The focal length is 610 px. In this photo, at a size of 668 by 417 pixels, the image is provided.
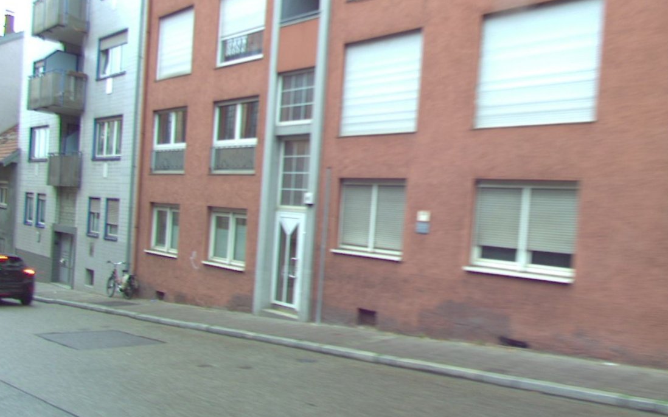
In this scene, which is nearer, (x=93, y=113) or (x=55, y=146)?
(x=93, y=113)

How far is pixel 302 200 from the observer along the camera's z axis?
49.2 feet

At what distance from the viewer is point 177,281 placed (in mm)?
17803

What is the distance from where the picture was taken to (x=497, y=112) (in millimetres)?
9879

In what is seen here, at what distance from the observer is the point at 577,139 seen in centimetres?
863

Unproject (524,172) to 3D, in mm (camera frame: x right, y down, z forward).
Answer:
(2992, -564, 9276)

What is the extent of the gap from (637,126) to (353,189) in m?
6.05

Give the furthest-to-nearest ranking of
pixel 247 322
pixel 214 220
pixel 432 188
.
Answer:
pixel 214 220, pixel 247 322, pixel 432 188

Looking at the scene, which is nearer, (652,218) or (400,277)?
(652,218)

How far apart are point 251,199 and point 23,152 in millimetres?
18455

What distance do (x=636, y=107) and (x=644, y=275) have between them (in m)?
2.27

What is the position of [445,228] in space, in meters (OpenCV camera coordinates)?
(1.95, 0.34, 10.48)

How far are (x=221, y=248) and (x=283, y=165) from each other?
3.31 metres

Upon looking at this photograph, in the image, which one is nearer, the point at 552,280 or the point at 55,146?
the point at 552,280

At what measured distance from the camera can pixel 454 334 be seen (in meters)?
10.1

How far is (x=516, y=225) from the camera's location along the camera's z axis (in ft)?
31.2

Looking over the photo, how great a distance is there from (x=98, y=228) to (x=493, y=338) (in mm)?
16662

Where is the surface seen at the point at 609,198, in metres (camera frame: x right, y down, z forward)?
(3.88, -0.15, 8.13)

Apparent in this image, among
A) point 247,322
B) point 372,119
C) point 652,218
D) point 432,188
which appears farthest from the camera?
point 247,322

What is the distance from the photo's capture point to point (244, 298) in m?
15.2

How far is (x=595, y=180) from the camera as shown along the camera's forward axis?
839cm

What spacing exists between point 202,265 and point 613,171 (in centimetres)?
1152

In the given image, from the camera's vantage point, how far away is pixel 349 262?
486 inches
